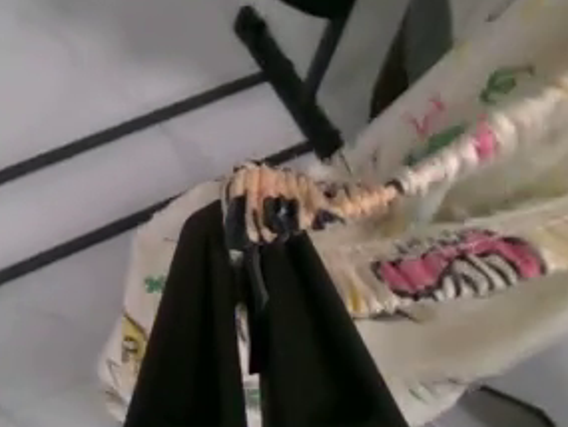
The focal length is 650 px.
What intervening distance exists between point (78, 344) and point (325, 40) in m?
0.514

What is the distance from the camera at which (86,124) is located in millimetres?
960

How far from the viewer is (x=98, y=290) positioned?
84.9cm

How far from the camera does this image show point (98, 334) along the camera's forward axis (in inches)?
32.30

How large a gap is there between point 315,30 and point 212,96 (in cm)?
23.5

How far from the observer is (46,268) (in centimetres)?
84.4

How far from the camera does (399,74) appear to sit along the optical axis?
3.077 ft

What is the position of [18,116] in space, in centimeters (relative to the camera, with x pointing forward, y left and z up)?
(94.2, 40.1, 14.8)

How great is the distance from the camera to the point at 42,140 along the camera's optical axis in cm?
93.1

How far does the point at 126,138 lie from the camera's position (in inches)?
37.93

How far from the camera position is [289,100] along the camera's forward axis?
3.414 feet

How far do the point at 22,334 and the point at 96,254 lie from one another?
0.482ft

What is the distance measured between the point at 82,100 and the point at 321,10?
1.408 ft

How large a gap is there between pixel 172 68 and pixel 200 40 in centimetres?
7.6

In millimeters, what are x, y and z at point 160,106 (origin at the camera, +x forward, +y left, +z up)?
(1003, 194, 166)

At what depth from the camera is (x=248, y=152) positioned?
3.260ft

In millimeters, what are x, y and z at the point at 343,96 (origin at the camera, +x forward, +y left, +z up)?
(1089, -92, 188)

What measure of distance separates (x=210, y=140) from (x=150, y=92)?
126 mm
